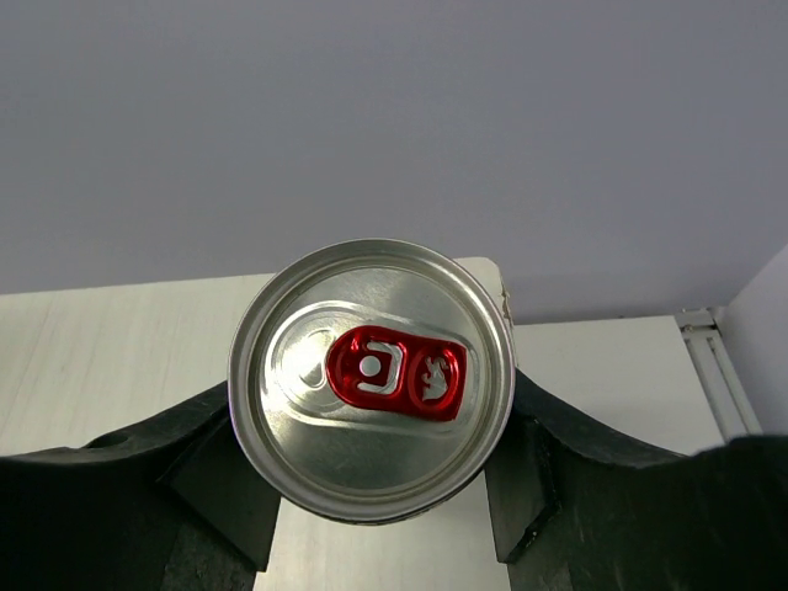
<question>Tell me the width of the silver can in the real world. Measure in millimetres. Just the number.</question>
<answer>55</answer>
